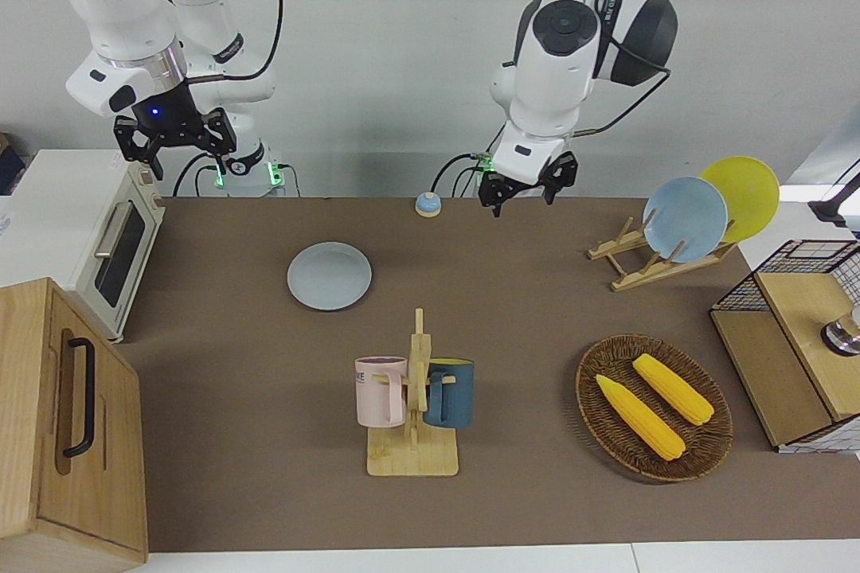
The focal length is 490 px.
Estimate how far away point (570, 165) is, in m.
0.74
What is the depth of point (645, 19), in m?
0.56
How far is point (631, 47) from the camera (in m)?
0.57
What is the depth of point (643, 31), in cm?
56.1
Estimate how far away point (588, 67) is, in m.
0.54
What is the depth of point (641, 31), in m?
0.56
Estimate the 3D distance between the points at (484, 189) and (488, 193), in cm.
1.2
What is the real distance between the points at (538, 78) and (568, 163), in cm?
22.3
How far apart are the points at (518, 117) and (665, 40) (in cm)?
17.9
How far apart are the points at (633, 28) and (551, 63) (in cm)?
12.3
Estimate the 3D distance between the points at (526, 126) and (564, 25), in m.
0.13
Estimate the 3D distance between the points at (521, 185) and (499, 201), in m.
0.05
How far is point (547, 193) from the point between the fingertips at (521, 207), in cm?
4.8
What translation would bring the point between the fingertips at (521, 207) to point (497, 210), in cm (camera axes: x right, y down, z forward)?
-4.7, 1.0, -2.8
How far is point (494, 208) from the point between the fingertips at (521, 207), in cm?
5.8
